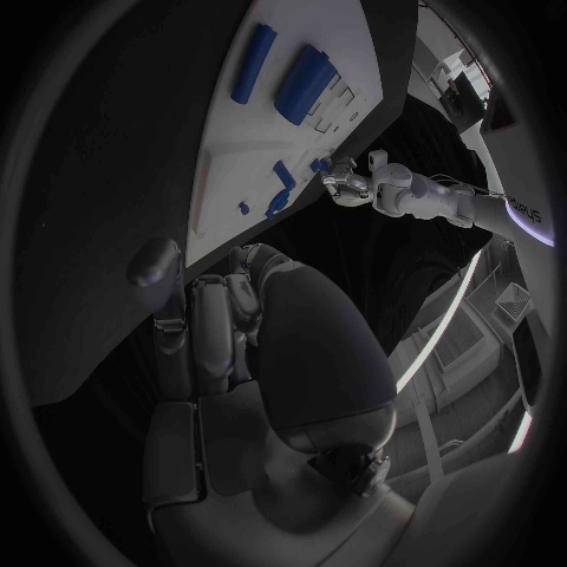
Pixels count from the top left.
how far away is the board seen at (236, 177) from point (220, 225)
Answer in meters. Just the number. 0.105
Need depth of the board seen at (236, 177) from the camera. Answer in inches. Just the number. 6.6
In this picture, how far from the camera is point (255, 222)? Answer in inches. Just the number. 15.8
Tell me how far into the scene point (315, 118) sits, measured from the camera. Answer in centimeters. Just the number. 16.0
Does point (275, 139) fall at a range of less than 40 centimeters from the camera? yes
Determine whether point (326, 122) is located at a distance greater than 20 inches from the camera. no
